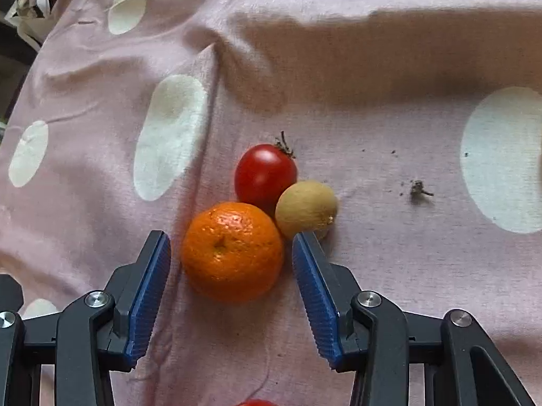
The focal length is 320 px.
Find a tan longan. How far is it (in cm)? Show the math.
Pixel: (306, 210)
Opposite edges: (274, 212), (338, 205)
Size in pixels = sqrt((338 - 274)^2 + (212 - 205)^2) = 64 px
Real size ≈ 2.6 cm
Distance = focal length * real size / size in pixels = 320 * 2.6 / 64 = 13.0 cm
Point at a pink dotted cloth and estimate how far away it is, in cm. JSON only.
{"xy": [364, 68], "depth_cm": 14.4}
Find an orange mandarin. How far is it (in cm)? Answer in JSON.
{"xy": [231, 250], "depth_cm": 11.8}
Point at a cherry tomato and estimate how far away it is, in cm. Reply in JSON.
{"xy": [266, 175], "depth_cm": 13.8}
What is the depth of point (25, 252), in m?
0.217
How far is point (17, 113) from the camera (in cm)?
32.4
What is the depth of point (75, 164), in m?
0.227
